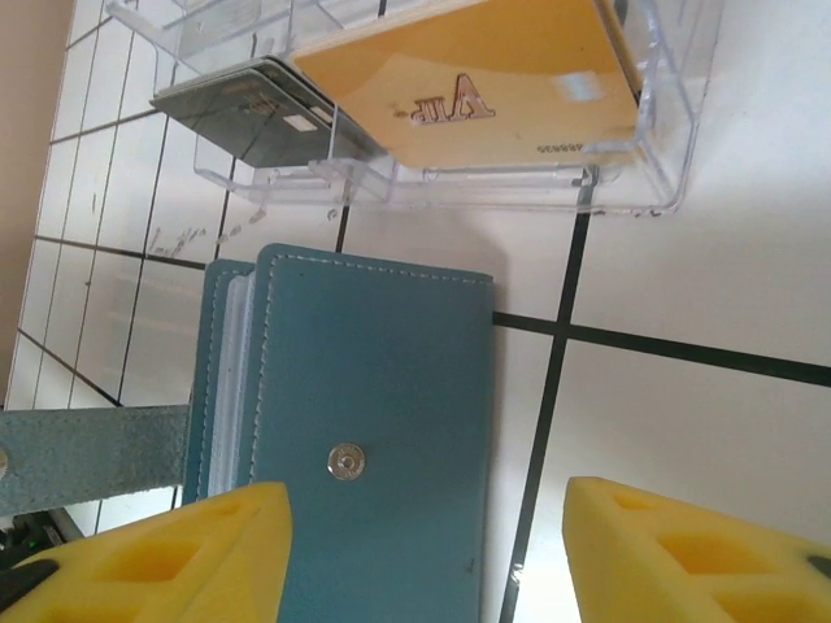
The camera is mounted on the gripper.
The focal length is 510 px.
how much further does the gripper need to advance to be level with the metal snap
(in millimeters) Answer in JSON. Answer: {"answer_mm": 27}
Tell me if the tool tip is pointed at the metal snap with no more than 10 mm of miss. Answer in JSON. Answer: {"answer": false}
